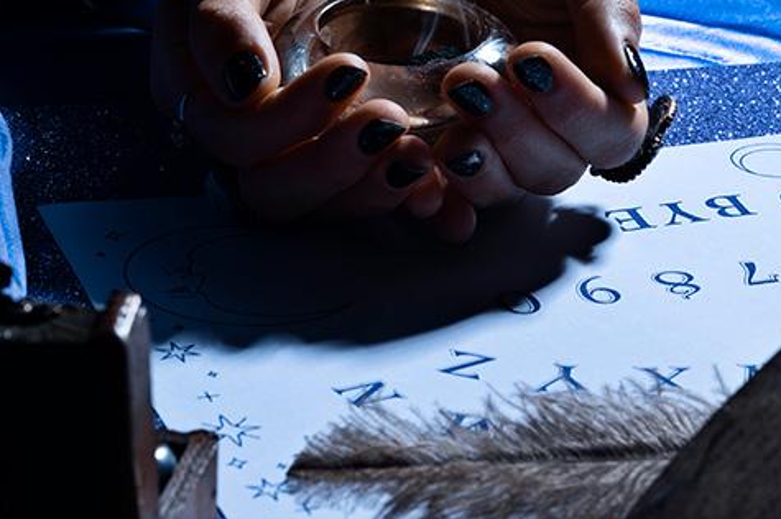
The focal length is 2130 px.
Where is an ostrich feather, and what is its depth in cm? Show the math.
Location: (502, 460)
Edge pixels: (288, 483), (696, 431)
Size in the image = √((696 − 288)² + (483 − 431)²) = 411 px
True size ≈ 10.2 cm
Depth = focal length × true size ÷ size in the image = 2130 × 10.2 ÷ 411 = 52.9 cm
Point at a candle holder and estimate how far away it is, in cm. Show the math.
Location: (397, 45)
Edge pixels: (278, 33), (503, 55)
Size in the image = √((503 − 278)² + (55 − 33)²) = 226 px
True size ≈ 7.0 cm
Depth = focal length × true size ÷ size in the image = 2130 × 7.0 ÷ 226 = 66.0 cm
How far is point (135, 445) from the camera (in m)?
0.448
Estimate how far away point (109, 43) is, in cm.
78.3
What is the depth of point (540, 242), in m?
0.640
